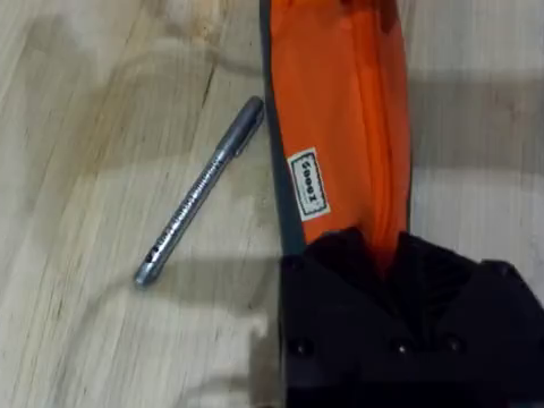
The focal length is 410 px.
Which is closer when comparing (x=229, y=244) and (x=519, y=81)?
(x=229, y=244)

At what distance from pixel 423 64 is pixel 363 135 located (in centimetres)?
14.2

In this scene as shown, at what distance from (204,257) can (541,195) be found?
8.78 inches

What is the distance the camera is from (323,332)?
0.111 m

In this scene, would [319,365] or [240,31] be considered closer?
[319,365]

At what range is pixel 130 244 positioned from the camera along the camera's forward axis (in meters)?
0.263

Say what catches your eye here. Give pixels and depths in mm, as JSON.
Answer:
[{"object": "orange fabric", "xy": [337, 135], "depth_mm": 204}, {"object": "silver pen", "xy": [195, 194], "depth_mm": 263}]

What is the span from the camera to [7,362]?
0.805ft

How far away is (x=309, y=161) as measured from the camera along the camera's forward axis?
223mm

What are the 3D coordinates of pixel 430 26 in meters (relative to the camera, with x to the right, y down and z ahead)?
(0.115, -0.129, 0.303)

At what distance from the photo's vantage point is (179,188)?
10.70 inches

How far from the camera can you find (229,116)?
285mm

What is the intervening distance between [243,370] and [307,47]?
0.187 m

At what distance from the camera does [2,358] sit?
24.6 cm

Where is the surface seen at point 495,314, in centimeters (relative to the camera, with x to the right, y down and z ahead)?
(6.1, 3.0, 11.2)

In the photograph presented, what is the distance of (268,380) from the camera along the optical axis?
24.3cm

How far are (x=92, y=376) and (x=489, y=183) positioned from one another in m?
0.277

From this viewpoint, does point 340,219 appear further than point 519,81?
No
